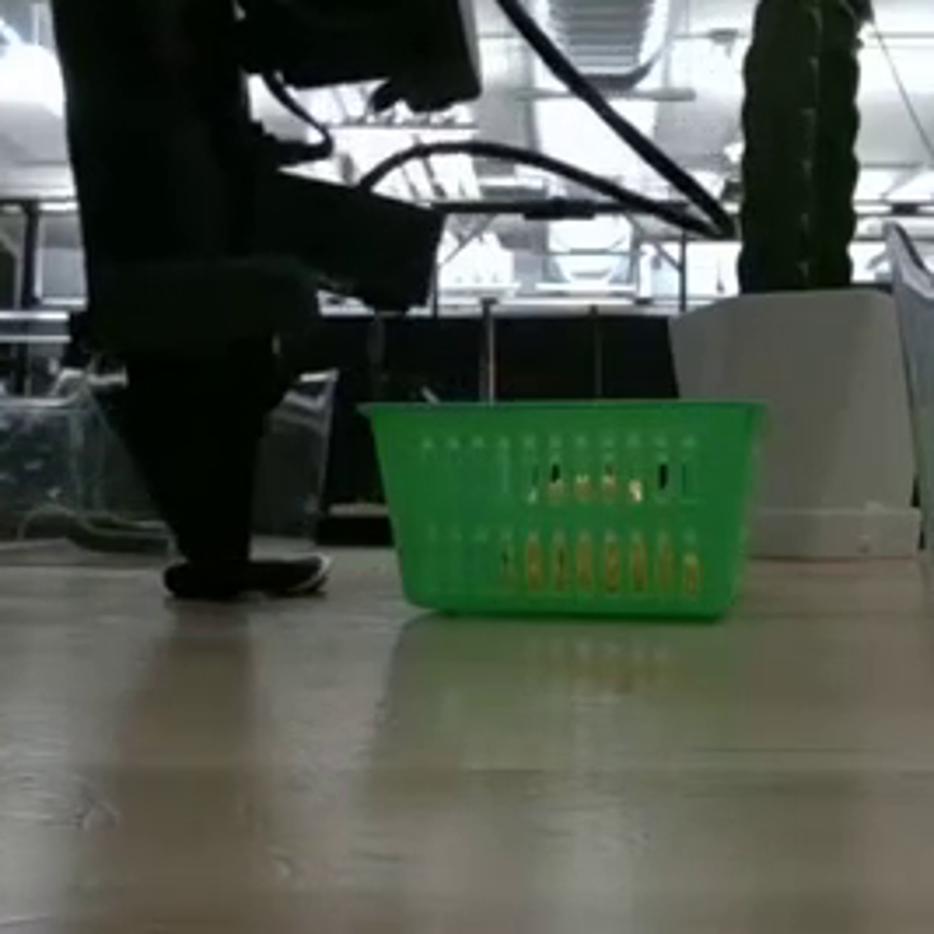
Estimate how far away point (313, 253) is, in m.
0.357
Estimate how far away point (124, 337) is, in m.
0.273
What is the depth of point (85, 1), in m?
0.338
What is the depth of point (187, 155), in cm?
34.1
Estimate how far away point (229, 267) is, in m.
0.282
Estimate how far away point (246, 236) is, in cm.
35.3
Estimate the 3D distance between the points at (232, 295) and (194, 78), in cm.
9.8
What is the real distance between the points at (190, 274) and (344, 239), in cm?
8.6
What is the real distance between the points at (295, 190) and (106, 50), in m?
0.067
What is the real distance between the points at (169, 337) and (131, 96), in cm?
10.0
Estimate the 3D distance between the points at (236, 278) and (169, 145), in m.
0.081
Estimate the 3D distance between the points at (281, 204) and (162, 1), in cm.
6.8
